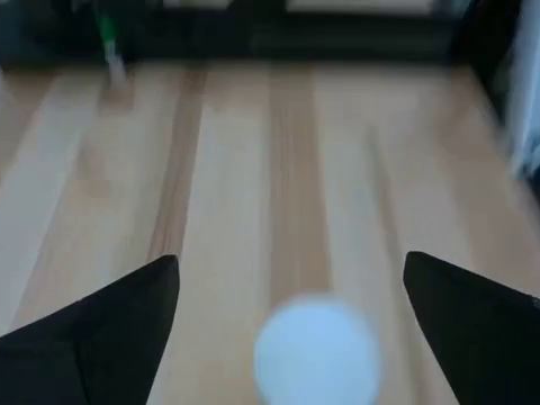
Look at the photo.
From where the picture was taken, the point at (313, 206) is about 0.249 metres away.
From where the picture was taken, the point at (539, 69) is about 0.273 metres away.
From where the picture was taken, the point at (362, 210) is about 0.250 metres away.
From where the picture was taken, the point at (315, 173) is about 0.265 metres away.
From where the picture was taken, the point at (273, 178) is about 0.261 metres away.
